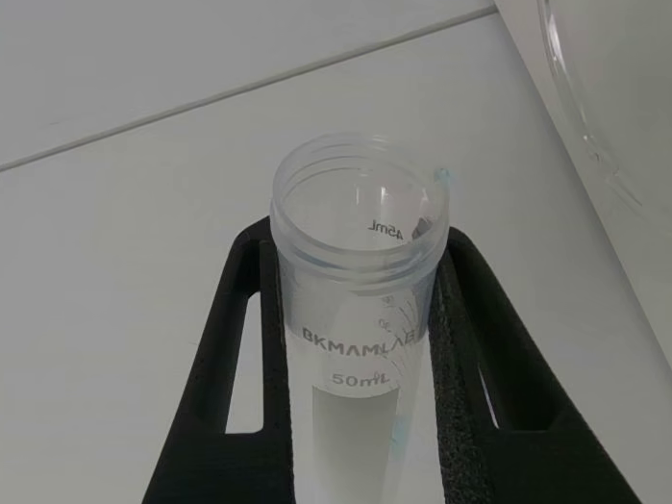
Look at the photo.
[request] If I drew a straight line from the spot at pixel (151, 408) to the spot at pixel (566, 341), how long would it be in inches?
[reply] 9.3
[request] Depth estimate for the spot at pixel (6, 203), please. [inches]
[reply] 14.7
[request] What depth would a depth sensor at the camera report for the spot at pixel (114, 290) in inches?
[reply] 14.1
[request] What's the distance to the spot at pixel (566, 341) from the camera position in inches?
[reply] 13.8
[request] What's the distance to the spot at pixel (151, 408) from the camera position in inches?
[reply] 13.4
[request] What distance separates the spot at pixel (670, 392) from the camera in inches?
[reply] 13.5
